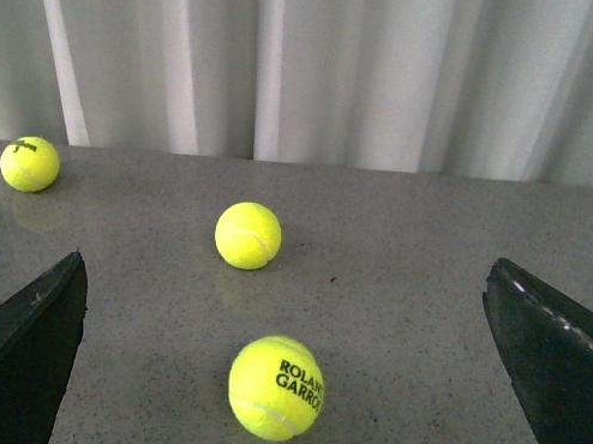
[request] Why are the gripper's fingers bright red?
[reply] The gripper's fingers aren't red; they're black.
[request] Give the along-axis distance from the fingertip plane to the lettered ball near (275,388). Measure in millimetres.
[reply] 114 millimeters.
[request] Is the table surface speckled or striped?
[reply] Speckled
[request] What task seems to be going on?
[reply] Picking up tennis balls
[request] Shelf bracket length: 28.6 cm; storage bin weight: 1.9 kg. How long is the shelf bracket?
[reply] 28.6 cm
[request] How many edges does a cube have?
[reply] 12 edges
